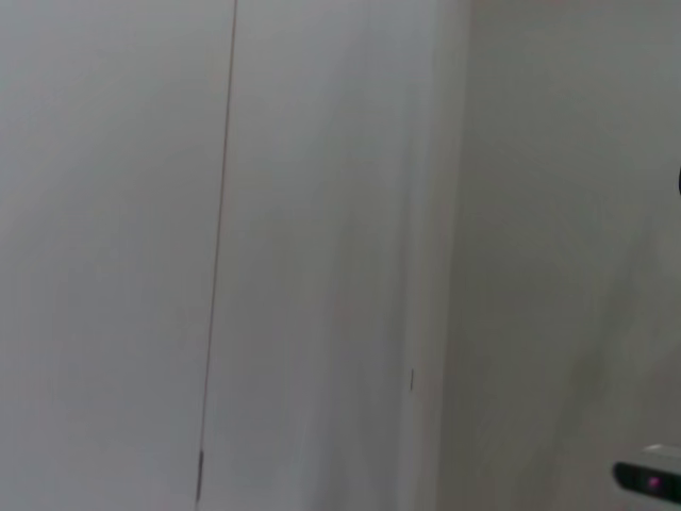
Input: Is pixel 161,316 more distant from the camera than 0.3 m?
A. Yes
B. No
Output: A
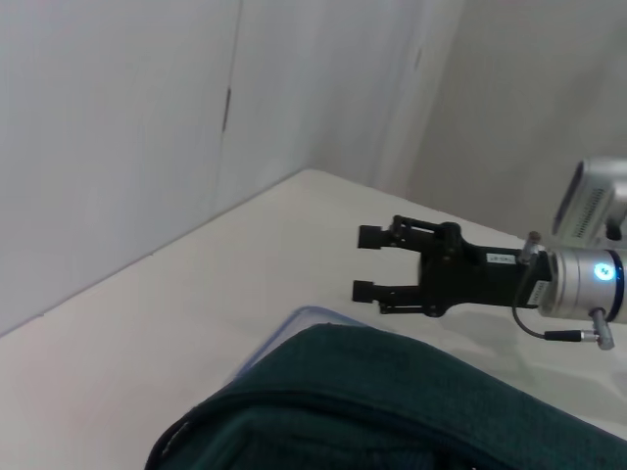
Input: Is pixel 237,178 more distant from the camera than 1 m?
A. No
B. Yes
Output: A
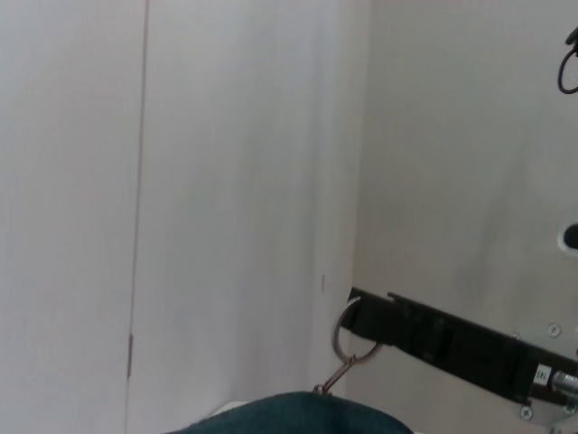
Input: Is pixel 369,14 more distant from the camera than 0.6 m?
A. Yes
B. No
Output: A
